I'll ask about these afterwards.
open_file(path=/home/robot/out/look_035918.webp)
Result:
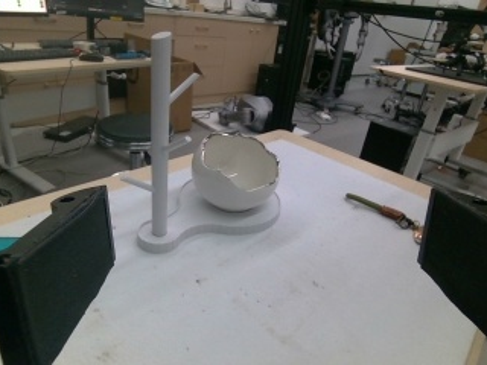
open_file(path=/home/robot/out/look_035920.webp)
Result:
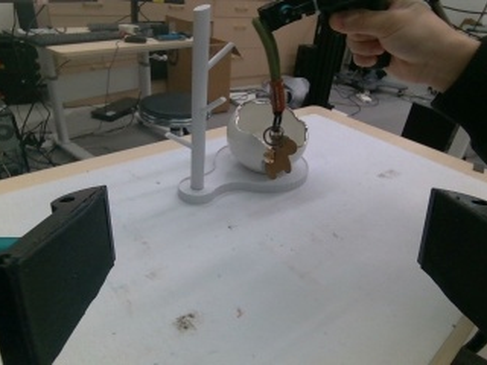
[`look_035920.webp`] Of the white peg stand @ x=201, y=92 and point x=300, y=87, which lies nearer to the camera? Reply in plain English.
The white peg stand @ x=201, y=92, by the look of it.
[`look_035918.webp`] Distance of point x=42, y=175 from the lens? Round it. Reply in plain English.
Looks like 179 centimetres.
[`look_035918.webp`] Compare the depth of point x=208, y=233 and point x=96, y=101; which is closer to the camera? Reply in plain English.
Should be point x=208, y=233.
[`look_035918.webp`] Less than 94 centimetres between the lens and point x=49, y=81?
no
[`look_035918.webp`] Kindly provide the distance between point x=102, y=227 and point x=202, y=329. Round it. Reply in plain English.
It's about 29 centimetres.
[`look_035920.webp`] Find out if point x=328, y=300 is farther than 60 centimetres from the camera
no
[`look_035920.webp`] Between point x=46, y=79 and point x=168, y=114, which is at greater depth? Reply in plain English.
Point x=46, y=79 is further away.
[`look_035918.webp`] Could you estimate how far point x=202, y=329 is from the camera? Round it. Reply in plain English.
The depth is 34 centimetres.
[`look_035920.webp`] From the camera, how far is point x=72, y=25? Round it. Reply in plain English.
I'd estimate 227 centimetres.
